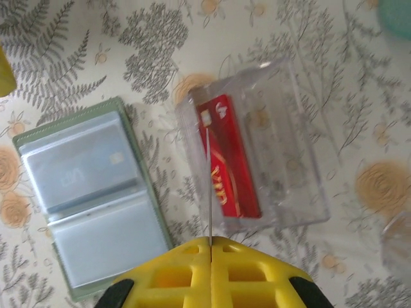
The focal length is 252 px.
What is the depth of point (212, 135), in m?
0.180
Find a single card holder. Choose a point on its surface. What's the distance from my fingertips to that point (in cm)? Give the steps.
Where the fingertips would meet: at (210, 249), depth ≈ 9.3 cm
Single card holder: at (95, 250), depth ≈ 21.7 cm
Forward = object depth - fingertip depth = 21.7 - 9.3 = 12.4 cm
Right of the fingertips ≈ -9.8 cm
Down from the fingertips ≈ 4.9 cm
Straight-line distance = sqrt(forward^2 + right^2 + down^2) = sqrt(12.4^2 + (-9.8)^2 + 4.9^2) = 16.5 cm
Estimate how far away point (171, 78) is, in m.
0.216
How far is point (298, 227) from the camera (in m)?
0.214
